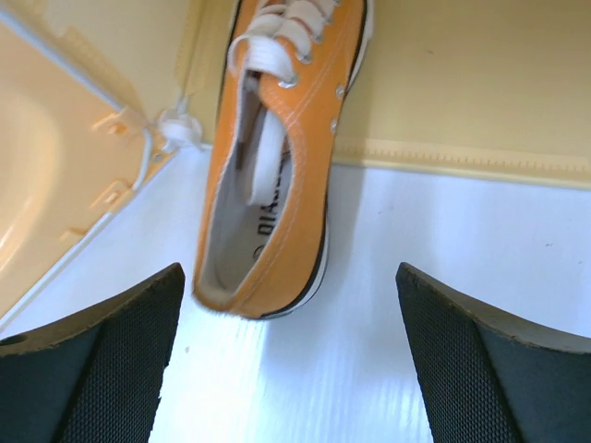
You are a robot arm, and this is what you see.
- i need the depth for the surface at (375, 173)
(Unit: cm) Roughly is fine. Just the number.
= 22
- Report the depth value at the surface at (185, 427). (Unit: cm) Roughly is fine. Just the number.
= 20
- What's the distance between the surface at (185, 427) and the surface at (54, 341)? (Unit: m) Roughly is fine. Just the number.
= 0.16
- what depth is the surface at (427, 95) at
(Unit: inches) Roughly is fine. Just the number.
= 9
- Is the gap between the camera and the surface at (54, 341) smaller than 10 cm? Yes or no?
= yes
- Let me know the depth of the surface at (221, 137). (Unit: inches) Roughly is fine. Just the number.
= 6
